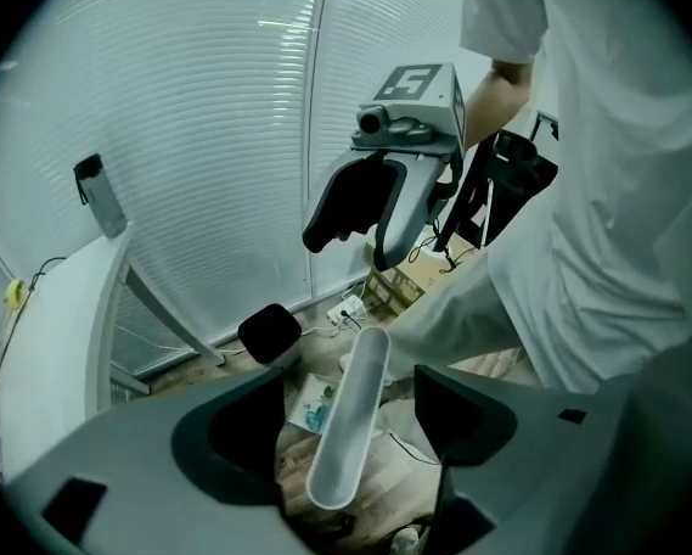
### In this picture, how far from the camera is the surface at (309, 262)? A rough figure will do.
approx. 90 cm

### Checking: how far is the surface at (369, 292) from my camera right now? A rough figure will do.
approx. 122 cm

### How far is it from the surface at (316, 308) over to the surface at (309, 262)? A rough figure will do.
approx. 32 cm

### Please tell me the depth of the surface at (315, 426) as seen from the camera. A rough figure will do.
approx. 68 cm

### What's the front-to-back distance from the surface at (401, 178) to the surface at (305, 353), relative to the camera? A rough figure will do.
approx. 79 cm

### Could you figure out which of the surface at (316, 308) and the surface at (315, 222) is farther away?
the surface at (316, 308)

